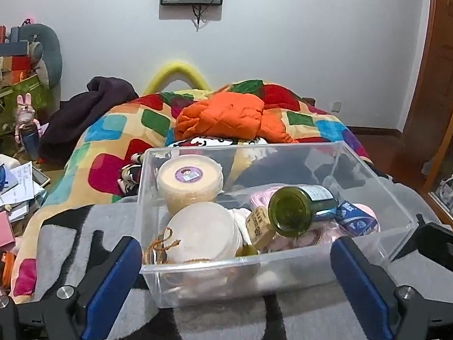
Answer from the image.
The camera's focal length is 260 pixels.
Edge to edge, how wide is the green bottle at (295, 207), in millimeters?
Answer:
My estimate is 34 mm.
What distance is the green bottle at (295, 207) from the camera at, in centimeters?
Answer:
Roughly 19.3 cm from the viewpoint.
